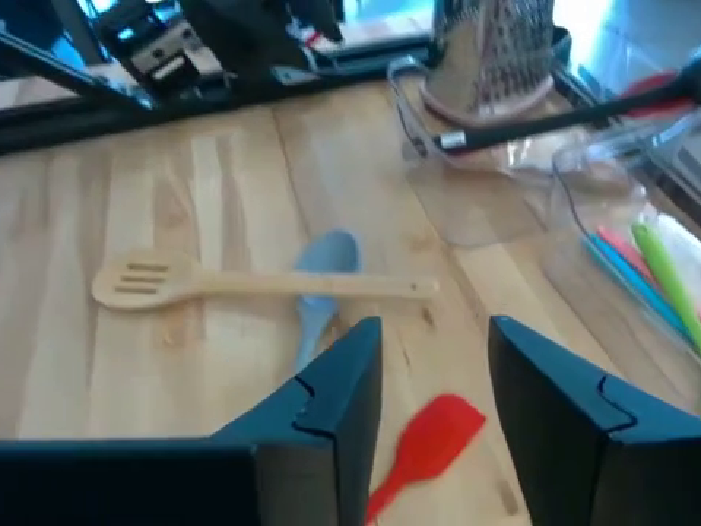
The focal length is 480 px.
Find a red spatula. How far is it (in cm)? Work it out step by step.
Pixel: (424, 447)
Edge pixels: (396, 443), (435, 479)
Apparent size = √((435 − 396)² + (479 − 443)²) = 53 px
Physical size ≈ 3.3 cm
Depth = focal length × physical size / apparent size = 480 × 3.3 / 53 = 29.9 cm
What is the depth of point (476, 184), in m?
0.49
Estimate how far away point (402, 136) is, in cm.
54.7
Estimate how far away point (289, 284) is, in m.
0.38
